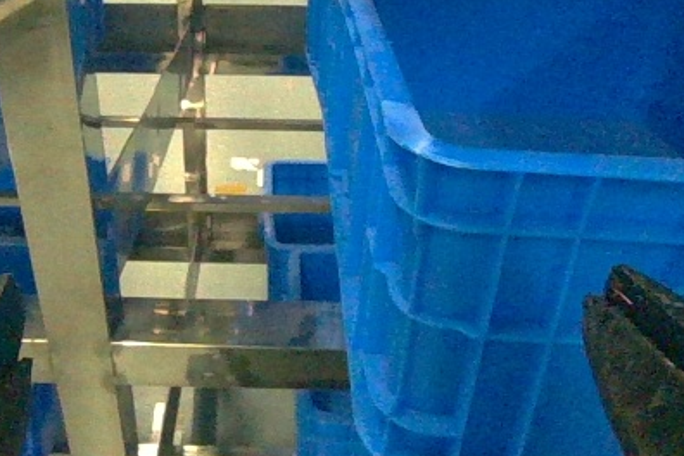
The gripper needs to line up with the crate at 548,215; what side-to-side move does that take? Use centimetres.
right 9.4 centimeters
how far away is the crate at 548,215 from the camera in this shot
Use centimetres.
approx. 24.5 centimeters
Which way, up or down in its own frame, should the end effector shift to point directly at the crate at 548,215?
down
